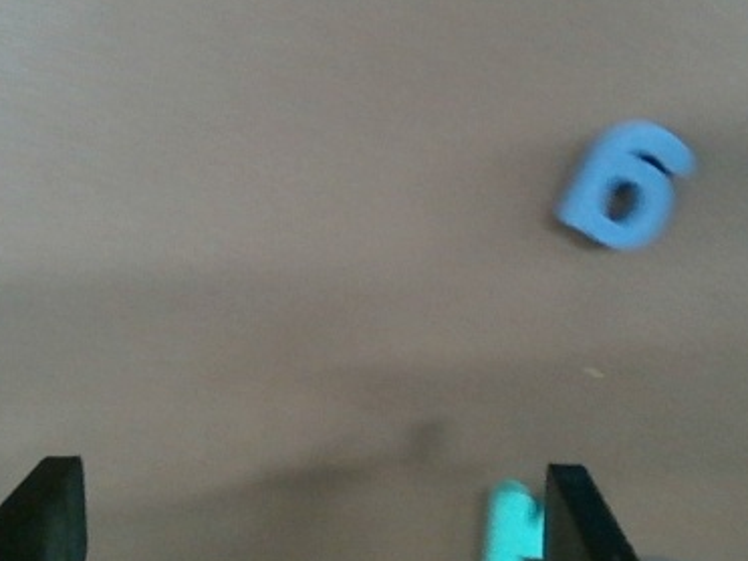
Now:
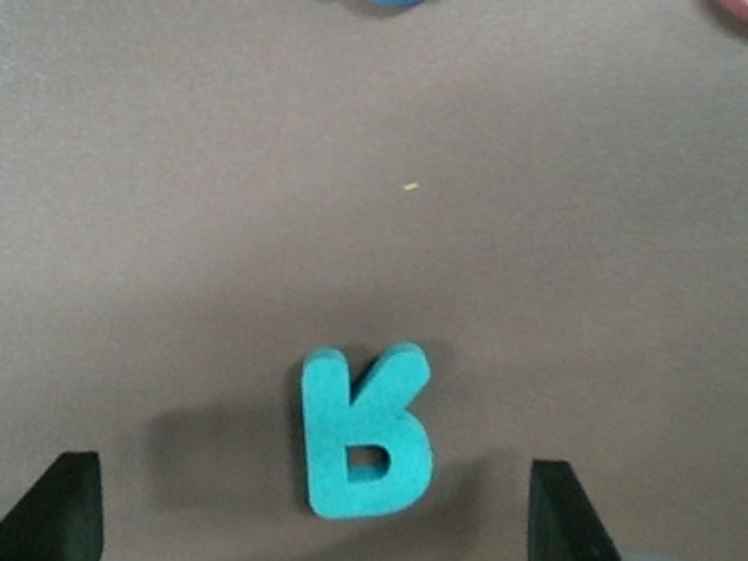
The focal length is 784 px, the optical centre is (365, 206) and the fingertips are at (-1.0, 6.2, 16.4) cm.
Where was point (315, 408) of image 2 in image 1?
[501, 522]
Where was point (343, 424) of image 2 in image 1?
[521, 540]
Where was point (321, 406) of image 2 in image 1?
[506, 522]
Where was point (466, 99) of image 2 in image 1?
[650, 317]
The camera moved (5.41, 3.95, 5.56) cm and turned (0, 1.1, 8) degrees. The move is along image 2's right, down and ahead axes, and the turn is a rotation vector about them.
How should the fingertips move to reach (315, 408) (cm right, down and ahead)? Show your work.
In image 1: (501, 522)
Lens distortion: small
Corrected for the turn = (501, 522) rotated by (0, -1.1, -8) degrees = (528, 500)
Parallax in x = 528 - 315 = 213 px
Pixels from centre = 528 - 365 = 163 px
Depth = (focal length * move right - pixels from centre * move ahead) / parallax = (784 * 5.41 - 163 * 5.56) / 213 = (4241.44 - 906.28) / 213 = 3335.16 / 213 = 15.7 cm
Right of the camera = (x - centre x) * depth / focal length = (315 - 365) * 15.7 / 784 = -1.0 cm
Down from the camera = (y - centre y) * depth / focal length = (408 - 206) * 15.7 / 784 = 4.0 cm
From the fingertips = (right, down, depth) - fingertips = (-1.0, 4.0, 15.7) - (-1.0, 6.2, 16.4) = (0.0, -2.2, -0.7) cm
Would the fingertips close on that exact spot? no
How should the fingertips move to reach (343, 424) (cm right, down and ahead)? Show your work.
In image 1: (521, 540)
Lens distortion: small
Corrected for the turn = (521, 540) rotated by (0, -1.1, -8) degrees = (550, 515)
Parallax in x = 550 - 343 = 207 px
Pixels from centre = 550 - 365 = 185 px
Depth = (focal length * move right - pixels from centre * move ahead) / parallax = (784 * 5.41 - 185 * 5.56) / 207 = (4241.44 - 1028.6) / 207 = 3212.84 / 207 = 15.5 cm
Right of the camera = (x - centre x) * depth / focal length = (343 - 365) * 15.5 / 784 = -0.4 cm
Down from the camera = (y - centre y) * depth / focal length = (424 - 206) * 15.5 / 784 = 4.3 cm
From the fingertips = (right, down, depth) - fingertips = (-0.4, 4.3, 15.5) - (-1.0, 6.2, 16.4) = (0.6, -1.9, -0.9) cm
Would the fingertips close on that exact spot? no
